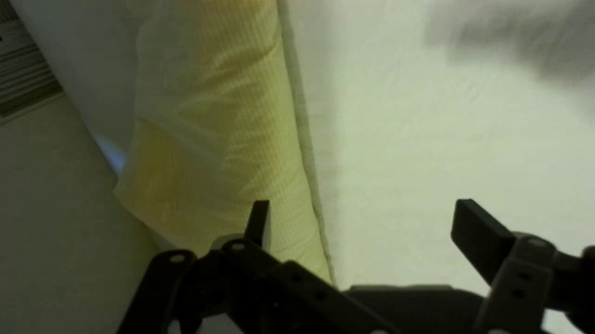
Query: What's the distance to the spot at [452, 302] from the camera position?
Result: About 9.0 centimetres.
Query: the depth at the spot at [435, 82]?
Result: About 42.1 centimetres.
Query: Along the viewing direction, how far away is the white sheet at pixel [418, 153]?
Result: About 50.4 centimetres.
Query: Nearer to camera: the yellowish striped blanket at pixel [251, 129], or the spot at [428, 79]?
Result: The spot at [428, 79].
Query: how far between the white sheet at pixel [418, 153] and the yellowish striped blanket at pixel [251, 129]
Result: About 24.8 centimetres.
Query: Which is farther from the spot the photo was taken from, the spot at [468, 155] or the spot at [36, 97]?
Result: The spot at [36, 97].
Query: Which is nearest the camera out of the spot at [299, 235] and the spot at [392, 166]?
Result: The spot at [392, 166].
